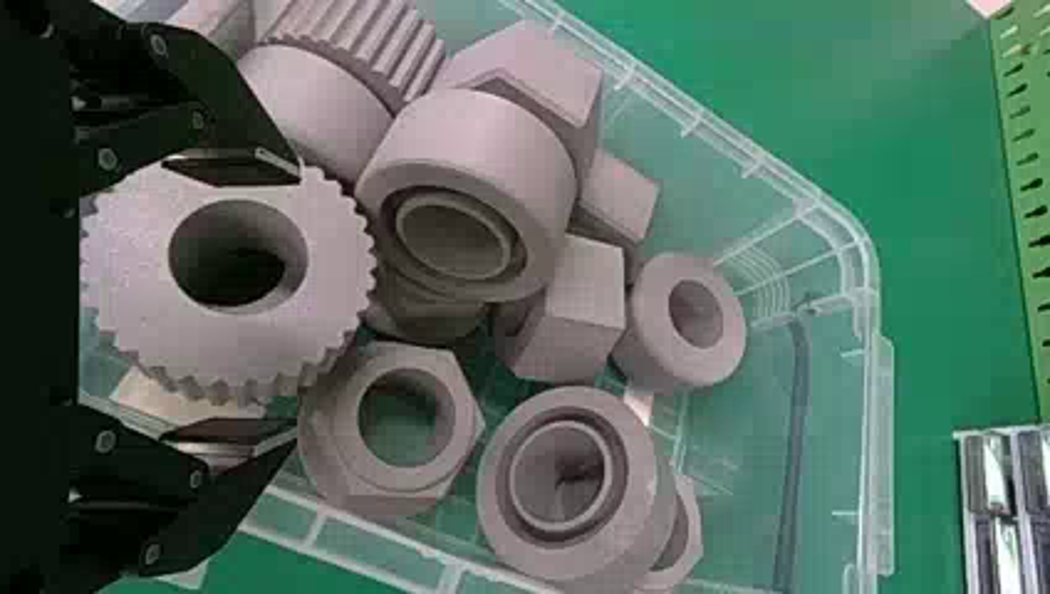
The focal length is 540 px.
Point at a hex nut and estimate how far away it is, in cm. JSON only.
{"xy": [459, 414], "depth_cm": 27.9}
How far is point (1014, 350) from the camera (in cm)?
63.2
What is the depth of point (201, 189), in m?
0.21
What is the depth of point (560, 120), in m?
0.27
